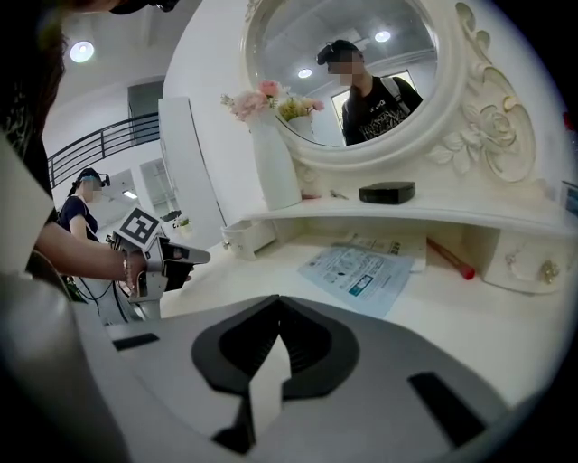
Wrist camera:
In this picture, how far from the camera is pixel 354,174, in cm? about 24.1 centimetres
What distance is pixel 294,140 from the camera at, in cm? about 29.1 centimetres
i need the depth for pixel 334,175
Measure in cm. about 27.4 centimetres
